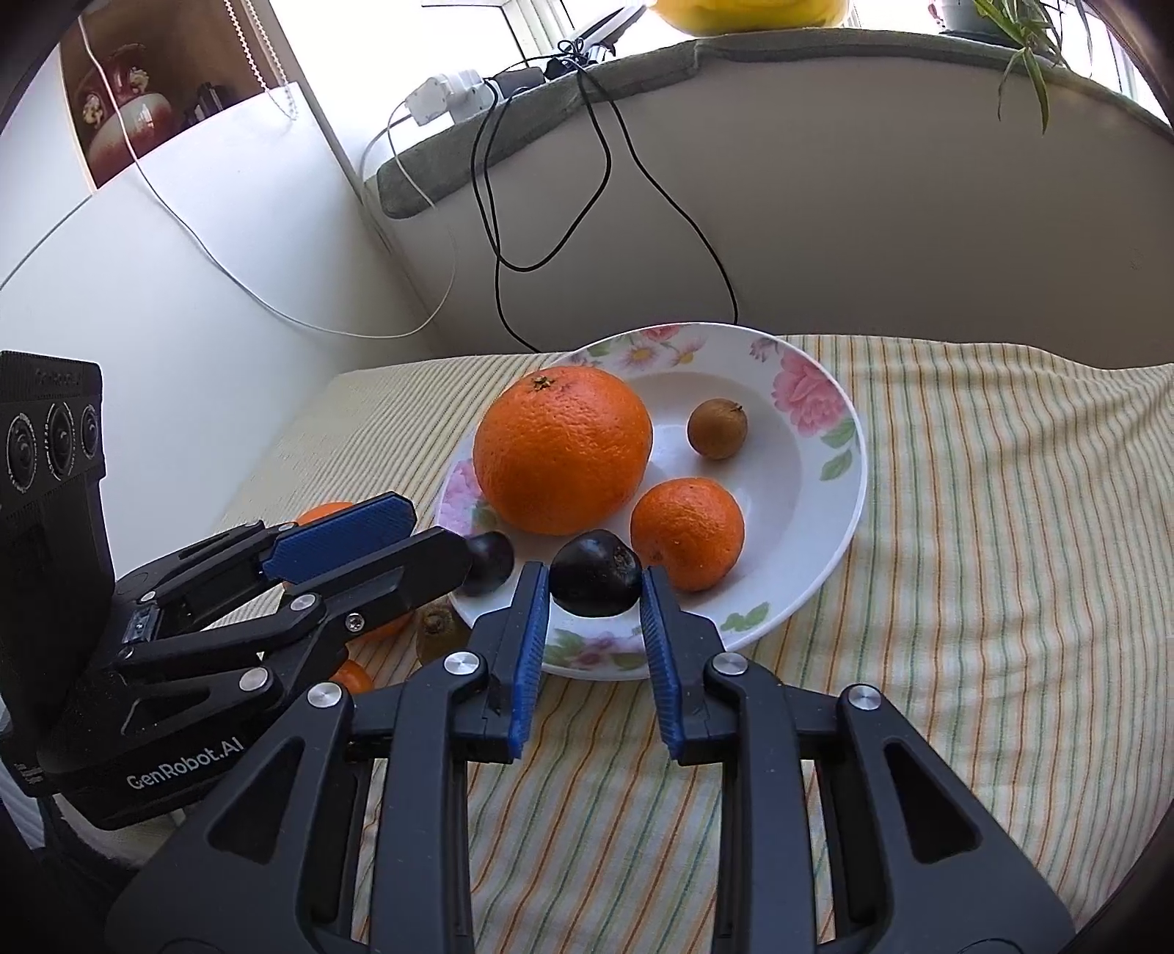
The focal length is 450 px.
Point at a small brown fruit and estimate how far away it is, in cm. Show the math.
Pixel: (717, 428)
Opposite edges: (717, 398), (717, 461)
Size in pixels = 461 - 398 = 63 px
True size ≈ 2.6 cm
Depth = focal length · true size / size in pixels = 450 · 2.6 / 63 = 18.6 cm
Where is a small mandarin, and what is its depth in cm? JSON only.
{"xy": [687, 533], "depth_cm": 13.7}
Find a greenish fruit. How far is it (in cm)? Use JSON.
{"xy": [441, 628], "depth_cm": 15.4}
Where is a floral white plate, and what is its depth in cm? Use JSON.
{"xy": [837, 470], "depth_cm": 14.1}
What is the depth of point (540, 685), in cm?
15.5
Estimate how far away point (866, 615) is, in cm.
12.7
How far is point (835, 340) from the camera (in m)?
0.223
